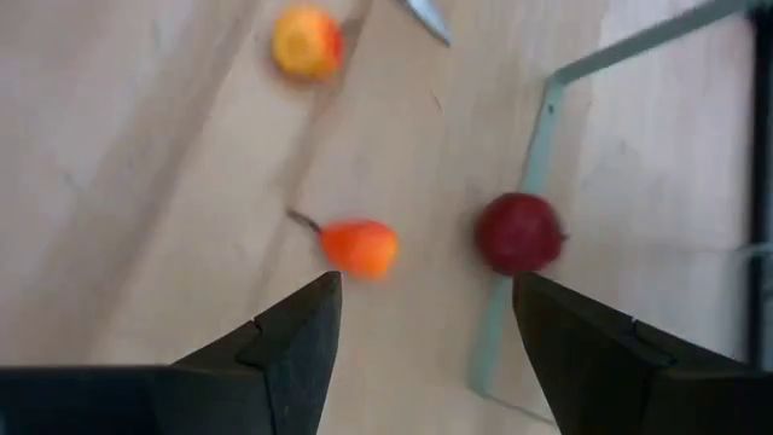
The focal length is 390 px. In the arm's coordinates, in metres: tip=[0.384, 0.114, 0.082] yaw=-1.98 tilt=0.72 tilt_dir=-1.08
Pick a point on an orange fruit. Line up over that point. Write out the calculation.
Orange fruit: pixel (307, 44)
Going straight down, the gripper lands at: (324, 287)
Error right in the image ≈ -0.022 m
Error up in the image ≈ 0.102 m
Image right, in the arm's axes = (cos(yaw), sin(yaw)) = (cos(-1.98), sin(-1.98)) = (-0.398, -0.917)
Image up, in the arm's axes = (-sin(yaw), cos(yaw)) = (0.917, -0.398)
Move = error right × image right + error up × image up = -0.022 × (-0.398, -0.917) + 0.102 × (0.917, -0.398) = (0.102, -0.020) m
Target = tip + move = (0.384, 0.114) + (0.102, -0.020) = (0.486, 0.094) m
Length of the move = √(0.102² + (-0.020)²) = 0.104 m
Lined up to begin with (within 0.02 m)? 0.104 ≥ 0.02, so no
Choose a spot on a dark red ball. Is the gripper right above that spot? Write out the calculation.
Dark red ball: pixel (519, 235)
Going straight down, the gripper lands at: (324, 287)
Error right in the image ≈ 0.093 m
Error up in the image ≈ 0.027 m
Image right, in the arm's axes = (cos(yaw), sin(yaw)) = (cos(-1.98), sin(-1.98)) = (-0.398, -0.917)
Image up, in the arm's axes = (-sin(yaw), cos(yaw)) = (0.917, -0.398)
Move = error right × image right + error up × image up = 0.093 × (-0.398, -0.917) + 0.027 × (0.917, -0.398) = (-0.012, -0.096) m
Target = tip + move = (0.384, 0.114) + (-0.012, -0.096) = (0.372, 0.018) m
Length of the move = √((-0.012)² + (-0.096)²) = 0.097 m
Lined up (within 0.02 m)? 0.097 ≥ 0.02, so no
